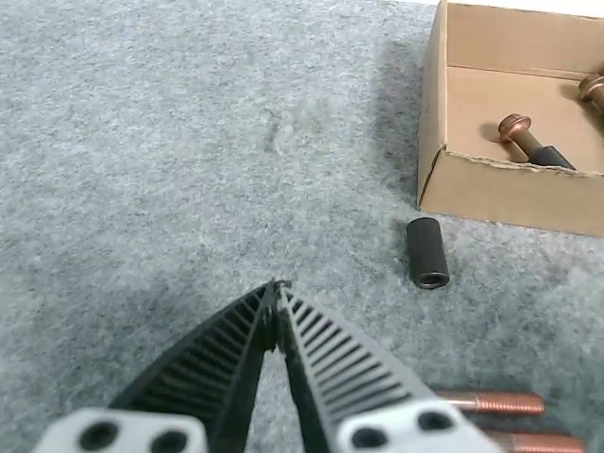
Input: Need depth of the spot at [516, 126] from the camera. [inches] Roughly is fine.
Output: 10 inches
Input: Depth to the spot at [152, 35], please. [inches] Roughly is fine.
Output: 14 inches
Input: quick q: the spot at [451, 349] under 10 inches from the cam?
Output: yep
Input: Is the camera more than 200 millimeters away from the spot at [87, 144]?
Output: yep
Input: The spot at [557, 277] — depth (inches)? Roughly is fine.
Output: 9 inches
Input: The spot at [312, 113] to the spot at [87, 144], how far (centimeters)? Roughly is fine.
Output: 15 centimeters
